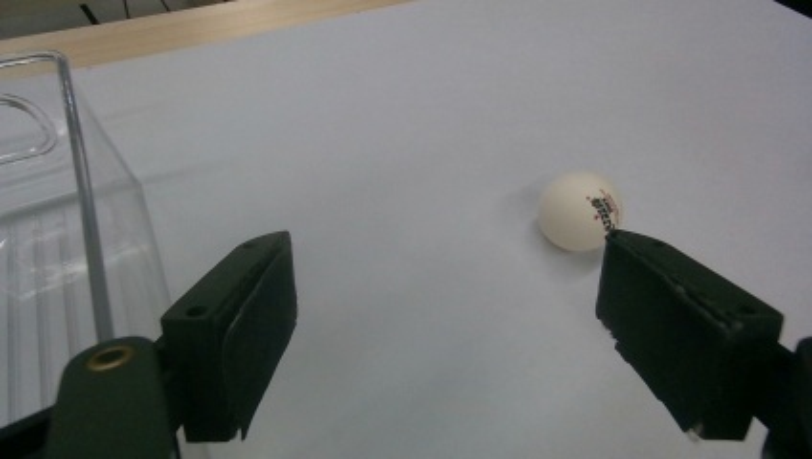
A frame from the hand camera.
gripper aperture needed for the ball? I'd say 3.6 centimetres.
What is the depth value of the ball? Close to 19.1 centimetres.
